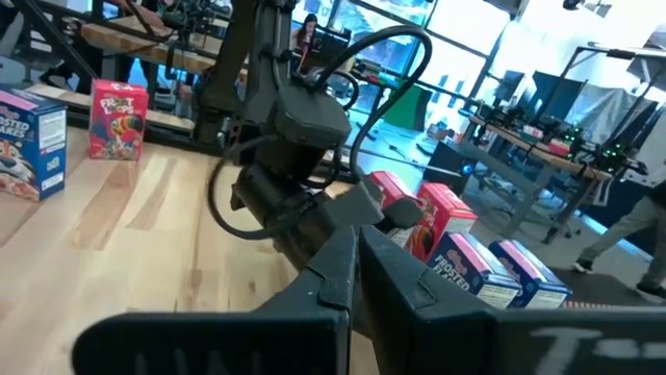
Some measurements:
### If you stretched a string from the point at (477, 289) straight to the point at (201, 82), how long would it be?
598 millimetres

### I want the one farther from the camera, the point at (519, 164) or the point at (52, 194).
the point at (519, 164)

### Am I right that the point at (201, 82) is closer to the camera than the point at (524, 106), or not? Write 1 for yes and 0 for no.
1

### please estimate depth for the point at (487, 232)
3082 millimetres

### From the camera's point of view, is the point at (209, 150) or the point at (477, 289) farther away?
the point at (209, 150)

